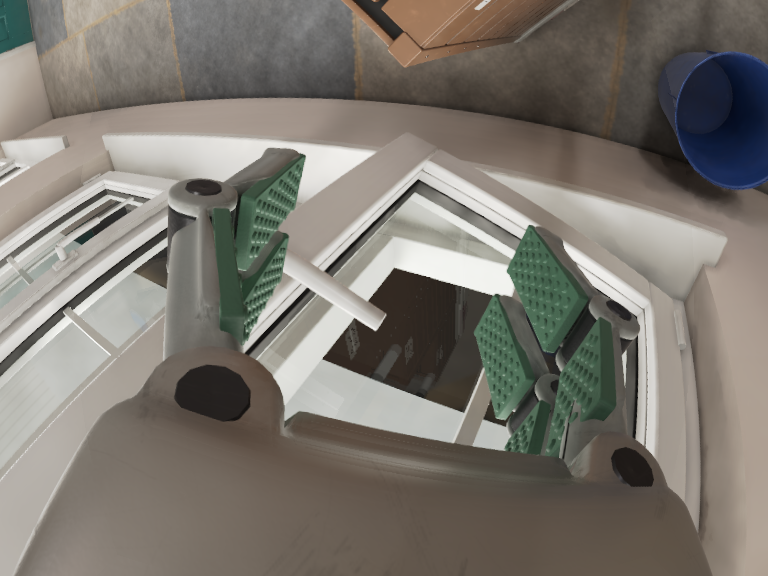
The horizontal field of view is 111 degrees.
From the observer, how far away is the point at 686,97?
0.80 m

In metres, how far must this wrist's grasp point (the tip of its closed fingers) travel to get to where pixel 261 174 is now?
0.06

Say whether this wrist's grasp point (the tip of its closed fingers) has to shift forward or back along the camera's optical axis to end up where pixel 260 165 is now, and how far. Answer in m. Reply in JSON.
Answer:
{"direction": "back", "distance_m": 0.029}

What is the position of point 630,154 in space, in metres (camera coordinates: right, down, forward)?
(0.694, -0.376, 0.919)

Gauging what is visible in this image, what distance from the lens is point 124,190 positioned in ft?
3.42

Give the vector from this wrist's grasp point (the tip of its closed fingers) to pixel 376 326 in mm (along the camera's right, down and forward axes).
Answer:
(-11, 34, 157)

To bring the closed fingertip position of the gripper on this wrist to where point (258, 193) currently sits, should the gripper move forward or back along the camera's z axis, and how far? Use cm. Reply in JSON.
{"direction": "back", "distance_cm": 4.3}

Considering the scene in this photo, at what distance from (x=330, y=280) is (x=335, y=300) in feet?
0.05

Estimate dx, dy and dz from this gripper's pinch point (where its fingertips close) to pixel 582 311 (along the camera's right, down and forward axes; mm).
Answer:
(50, 13, -28)

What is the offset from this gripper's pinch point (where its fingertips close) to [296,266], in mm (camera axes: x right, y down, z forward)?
(-71, -10, 161)

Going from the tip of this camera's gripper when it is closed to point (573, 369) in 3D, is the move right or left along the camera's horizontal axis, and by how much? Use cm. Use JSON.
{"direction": "right", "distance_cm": 3.9}

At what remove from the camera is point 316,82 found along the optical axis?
134.2cm

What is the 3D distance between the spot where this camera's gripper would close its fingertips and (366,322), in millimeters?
162

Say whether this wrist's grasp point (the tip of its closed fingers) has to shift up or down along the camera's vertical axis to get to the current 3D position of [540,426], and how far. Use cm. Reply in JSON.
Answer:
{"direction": "down", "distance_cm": 4.2}

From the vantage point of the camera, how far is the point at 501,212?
1.826 feet

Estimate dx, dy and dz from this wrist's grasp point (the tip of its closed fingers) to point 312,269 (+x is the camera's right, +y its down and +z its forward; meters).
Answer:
(-0.058, -0.007, 0.162)

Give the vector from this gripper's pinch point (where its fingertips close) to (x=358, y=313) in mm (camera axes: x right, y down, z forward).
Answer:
(-24, 25, 157)

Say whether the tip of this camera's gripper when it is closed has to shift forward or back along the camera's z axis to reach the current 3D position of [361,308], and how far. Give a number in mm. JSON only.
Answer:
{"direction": "forward", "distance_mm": 157}

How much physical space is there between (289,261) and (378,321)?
3.18 inches
